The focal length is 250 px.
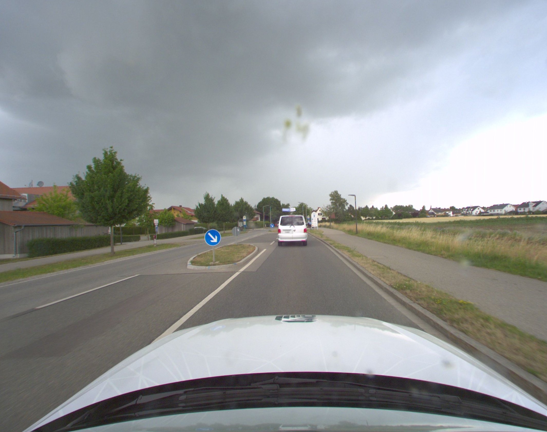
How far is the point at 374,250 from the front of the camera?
12.1 meters

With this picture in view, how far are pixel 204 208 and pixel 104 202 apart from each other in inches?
780

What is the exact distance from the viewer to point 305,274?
23.7 ft

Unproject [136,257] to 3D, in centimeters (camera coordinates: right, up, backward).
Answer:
(-804, -242, -1546)

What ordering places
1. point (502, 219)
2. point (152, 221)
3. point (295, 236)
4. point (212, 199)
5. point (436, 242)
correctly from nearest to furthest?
point (436, 242), point (295, 236), point (152, 221), point (212, 199), point (502, 219)

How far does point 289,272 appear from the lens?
756cm

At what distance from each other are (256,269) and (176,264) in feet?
13.1

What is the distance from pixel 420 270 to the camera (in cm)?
685

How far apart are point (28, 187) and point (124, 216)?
48664 millimetres

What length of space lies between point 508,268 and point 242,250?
417 inches

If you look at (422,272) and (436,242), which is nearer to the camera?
(422,272)

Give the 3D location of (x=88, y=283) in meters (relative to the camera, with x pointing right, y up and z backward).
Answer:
(-5.34, -1.95, -7.66)

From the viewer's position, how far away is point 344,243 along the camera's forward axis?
16.3m

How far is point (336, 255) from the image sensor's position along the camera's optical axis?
10.8 metres

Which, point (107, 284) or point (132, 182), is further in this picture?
point (132, 182)

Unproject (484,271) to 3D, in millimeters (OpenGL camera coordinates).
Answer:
(5856, -1527, -6426)

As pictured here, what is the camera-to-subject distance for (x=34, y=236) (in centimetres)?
2093

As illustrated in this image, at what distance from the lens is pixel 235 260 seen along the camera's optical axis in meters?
9.86

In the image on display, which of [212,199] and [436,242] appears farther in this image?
[212,199]

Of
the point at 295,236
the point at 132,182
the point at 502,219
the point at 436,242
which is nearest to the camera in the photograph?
the point at 436,242

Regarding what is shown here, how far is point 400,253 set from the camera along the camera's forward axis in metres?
10.6

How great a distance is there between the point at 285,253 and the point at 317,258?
7.35ft

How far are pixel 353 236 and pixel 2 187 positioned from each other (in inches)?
1677
